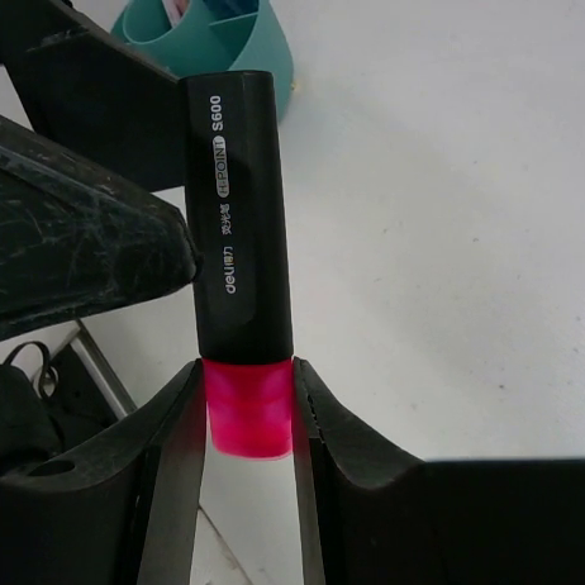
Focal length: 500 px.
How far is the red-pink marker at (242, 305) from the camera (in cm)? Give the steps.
Real span ≈ 10.2 cm
Edges: (224, 72), (255, 457)
Span in pixels = √((255 − 224)² + (457 − 72)²) = 386 px
Depth = focal length × real span ÷ span in pixels = 500 × 10.2 ÷ 386 = 13.2 cm
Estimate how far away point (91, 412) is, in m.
0.43
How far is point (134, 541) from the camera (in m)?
0.06
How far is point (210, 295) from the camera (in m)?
0.13
